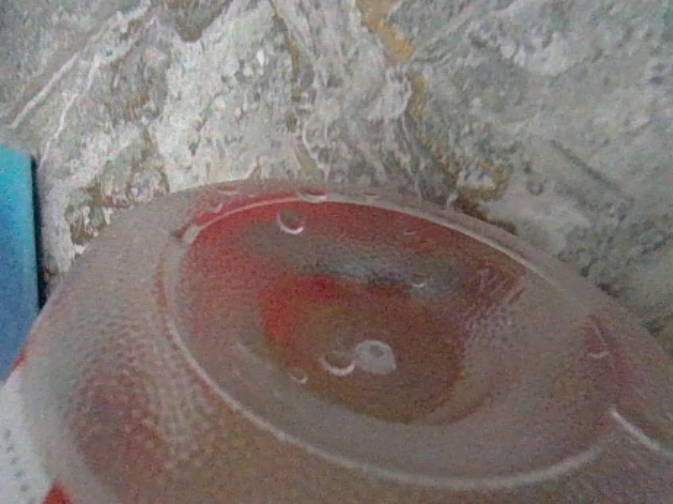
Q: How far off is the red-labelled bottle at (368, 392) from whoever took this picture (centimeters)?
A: 6.4 cm
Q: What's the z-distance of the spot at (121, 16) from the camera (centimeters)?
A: 12.8 cm
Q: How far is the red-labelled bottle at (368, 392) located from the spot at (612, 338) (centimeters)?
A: 3.3 cm
